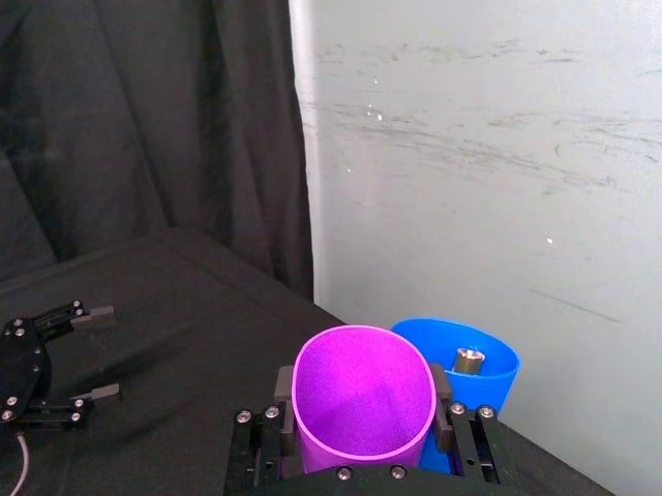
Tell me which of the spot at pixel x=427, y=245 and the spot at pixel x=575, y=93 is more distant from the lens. the spot at pixel x=427, y=245
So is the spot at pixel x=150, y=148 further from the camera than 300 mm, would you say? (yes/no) yes
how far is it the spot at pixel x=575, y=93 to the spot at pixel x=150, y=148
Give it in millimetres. 663 mm
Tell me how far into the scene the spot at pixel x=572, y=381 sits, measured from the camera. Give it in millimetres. 630 mm
